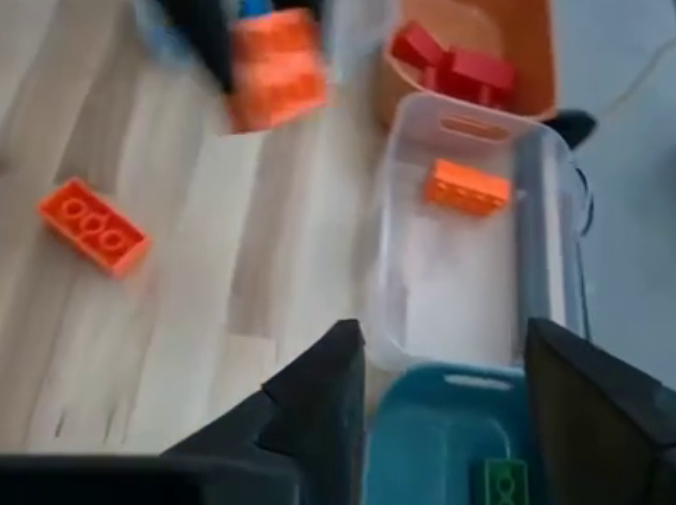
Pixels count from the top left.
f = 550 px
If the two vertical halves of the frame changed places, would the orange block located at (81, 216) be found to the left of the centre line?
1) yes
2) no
2
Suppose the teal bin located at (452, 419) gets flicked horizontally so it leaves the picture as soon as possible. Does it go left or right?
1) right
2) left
1
